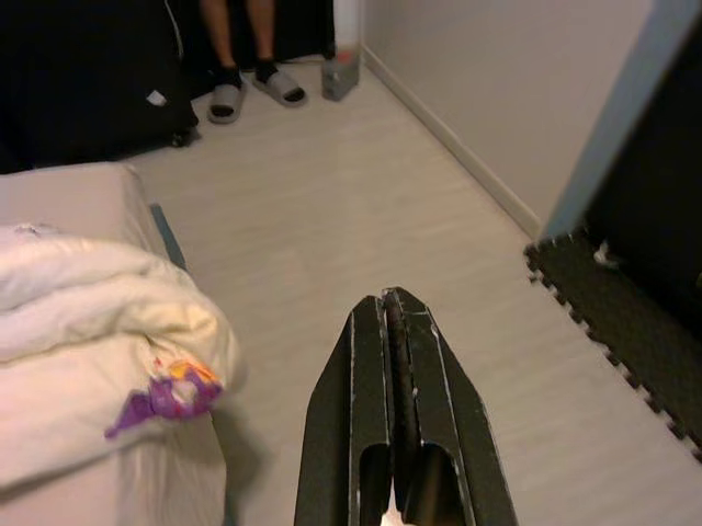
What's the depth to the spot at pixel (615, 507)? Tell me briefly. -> 81.2 centimetres, roughly.
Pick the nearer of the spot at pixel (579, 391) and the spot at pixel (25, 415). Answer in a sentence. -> Pretty sure it's the spot at pixel (25, 415).
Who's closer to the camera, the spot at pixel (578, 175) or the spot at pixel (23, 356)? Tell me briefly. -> Looks like the spot at pixel (23, 356).
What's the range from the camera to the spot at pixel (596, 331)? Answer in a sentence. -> It's 101.2 centimetres away.
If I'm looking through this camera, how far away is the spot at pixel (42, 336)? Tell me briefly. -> Looks like 47.6 centimetres.
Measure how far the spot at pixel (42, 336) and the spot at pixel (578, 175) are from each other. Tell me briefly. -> Somewhere around 103.3 centimetres.
